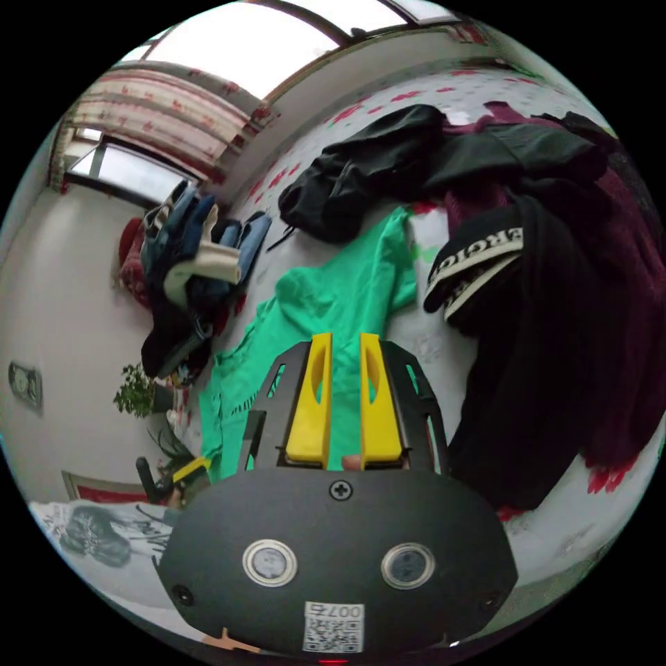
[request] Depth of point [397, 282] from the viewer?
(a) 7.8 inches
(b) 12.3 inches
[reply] b
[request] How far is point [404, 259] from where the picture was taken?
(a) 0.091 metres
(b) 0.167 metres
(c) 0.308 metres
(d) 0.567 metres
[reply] c
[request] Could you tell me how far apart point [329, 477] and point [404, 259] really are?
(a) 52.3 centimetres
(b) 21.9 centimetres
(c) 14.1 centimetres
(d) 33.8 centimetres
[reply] d
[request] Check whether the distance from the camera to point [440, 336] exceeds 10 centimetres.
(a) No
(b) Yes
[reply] b
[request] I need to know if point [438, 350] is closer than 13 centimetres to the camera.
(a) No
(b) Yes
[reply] a
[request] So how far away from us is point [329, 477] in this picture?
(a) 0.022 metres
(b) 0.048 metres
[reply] b
